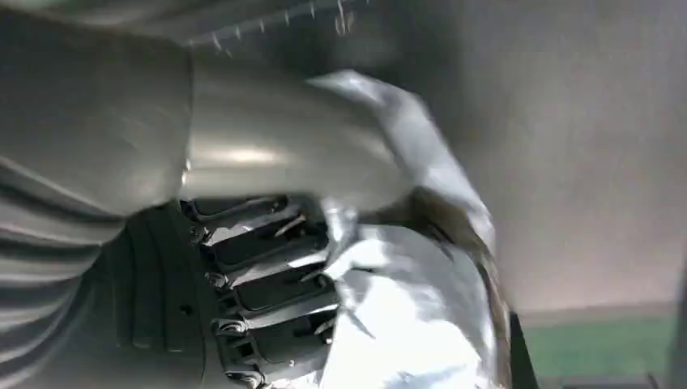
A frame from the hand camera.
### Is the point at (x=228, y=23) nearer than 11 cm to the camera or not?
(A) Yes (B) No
(B)

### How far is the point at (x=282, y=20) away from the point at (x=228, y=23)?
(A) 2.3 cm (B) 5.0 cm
(A)

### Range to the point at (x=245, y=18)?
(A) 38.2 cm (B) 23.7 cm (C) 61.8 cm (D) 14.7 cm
(D)

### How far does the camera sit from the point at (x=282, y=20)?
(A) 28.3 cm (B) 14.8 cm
(B)

